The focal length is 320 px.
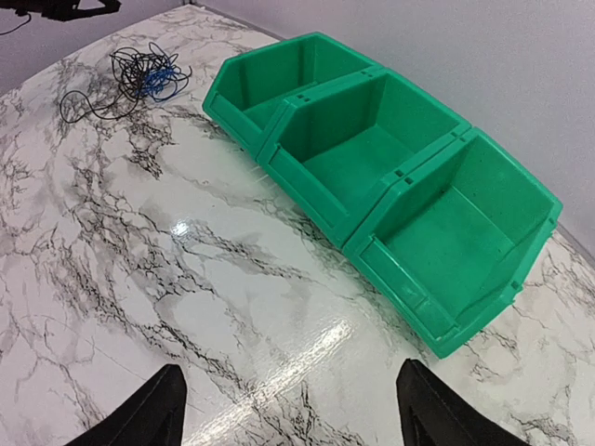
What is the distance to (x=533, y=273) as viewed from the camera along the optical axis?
0.891ft

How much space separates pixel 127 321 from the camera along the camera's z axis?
9.62 inches

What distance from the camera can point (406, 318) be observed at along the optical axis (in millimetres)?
223

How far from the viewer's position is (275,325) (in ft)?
0.816

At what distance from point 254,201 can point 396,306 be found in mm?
169

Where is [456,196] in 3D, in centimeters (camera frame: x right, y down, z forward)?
(18.3, -2.6, 32.1)

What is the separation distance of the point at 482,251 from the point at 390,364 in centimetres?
15.1

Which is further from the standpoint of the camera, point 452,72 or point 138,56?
point 138,56

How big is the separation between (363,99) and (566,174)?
0.889ft

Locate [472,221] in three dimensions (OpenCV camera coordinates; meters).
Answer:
(0.194, 0.001, 0.303)

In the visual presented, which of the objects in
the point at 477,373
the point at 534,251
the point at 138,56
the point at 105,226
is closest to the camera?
the point at 534,251

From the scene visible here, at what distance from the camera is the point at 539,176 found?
32.1 centimetres

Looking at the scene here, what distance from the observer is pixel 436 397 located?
0.225 ft

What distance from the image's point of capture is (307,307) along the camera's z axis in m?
0.258

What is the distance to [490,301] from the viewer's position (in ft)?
0.625

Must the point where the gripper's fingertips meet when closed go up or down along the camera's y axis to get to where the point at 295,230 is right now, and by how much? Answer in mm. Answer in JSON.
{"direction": "up", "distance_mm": 42}

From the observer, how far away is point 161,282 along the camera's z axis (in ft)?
0.874

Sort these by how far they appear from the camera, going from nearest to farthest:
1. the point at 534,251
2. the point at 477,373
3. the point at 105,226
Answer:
1. the point at 534,251
2. the point at 477,373
3. the point at 105,226

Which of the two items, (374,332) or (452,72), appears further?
(452,72)

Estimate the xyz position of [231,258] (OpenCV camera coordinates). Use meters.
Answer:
(-0.051, 0.034, 0.281)

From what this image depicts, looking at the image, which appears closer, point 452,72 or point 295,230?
point 295,230

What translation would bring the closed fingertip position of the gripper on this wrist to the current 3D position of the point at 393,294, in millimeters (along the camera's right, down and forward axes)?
(77, 3, 134)

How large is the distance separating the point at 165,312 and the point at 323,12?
0.490 metres

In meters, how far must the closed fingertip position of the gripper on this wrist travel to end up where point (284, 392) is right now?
0.147

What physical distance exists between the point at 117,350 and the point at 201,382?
3.10 inches

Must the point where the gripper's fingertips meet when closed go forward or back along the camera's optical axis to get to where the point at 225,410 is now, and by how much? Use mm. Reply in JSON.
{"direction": "forward", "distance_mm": 115}

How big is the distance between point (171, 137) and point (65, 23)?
567mm
